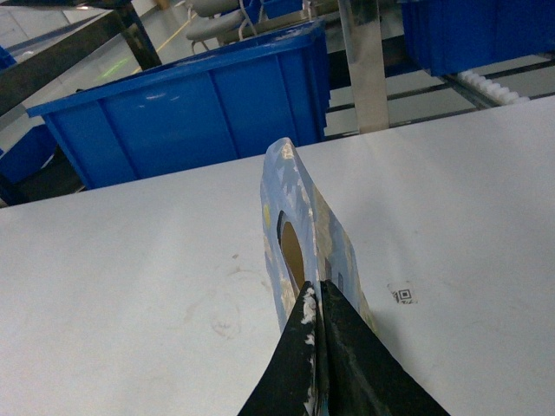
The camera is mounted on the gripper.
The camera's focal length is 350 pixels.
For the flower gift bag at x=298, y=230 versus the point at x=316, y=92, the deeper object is the point at x=316, y=92.
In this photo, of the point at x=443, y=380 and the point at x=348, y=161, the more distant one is the point at x=348, y=161.
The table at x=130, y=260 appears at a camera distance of 39.9 centimetres.
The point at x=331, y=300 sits 8.8 centimetres from the camera.
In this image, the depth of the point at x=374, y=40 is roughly 37.9 centimetres.
